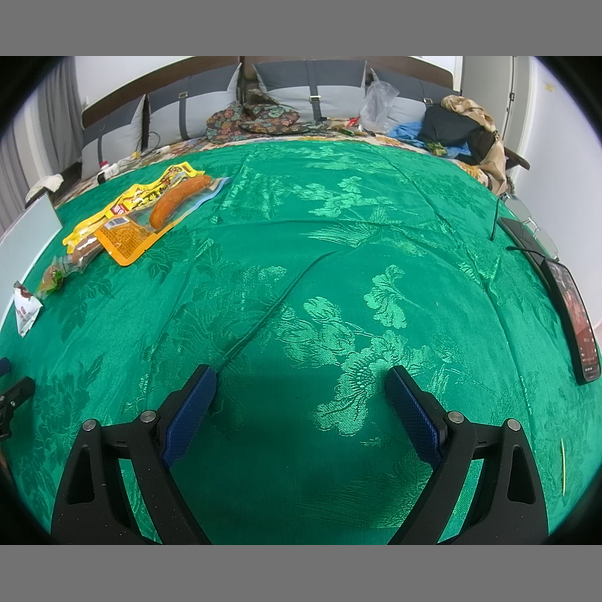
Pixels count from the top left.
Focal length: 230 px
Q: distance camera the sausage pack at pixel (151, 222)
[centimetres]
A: 20.3 cm
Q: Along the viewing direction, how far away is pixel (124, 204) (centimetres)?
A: 23.1 cm
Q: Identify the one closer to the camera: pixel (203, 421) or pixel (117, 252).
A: pixel (203, 421)
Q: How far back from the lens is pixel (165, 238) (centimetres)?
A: 19.8 cm
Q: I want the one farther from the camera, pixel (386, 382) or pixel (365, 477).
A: pixel (386, 382)
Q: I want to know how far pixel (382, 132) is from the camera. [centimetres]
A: 84.2 cm
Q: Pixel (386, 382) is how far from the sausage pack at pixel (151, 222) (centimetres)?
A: 25.9 cm
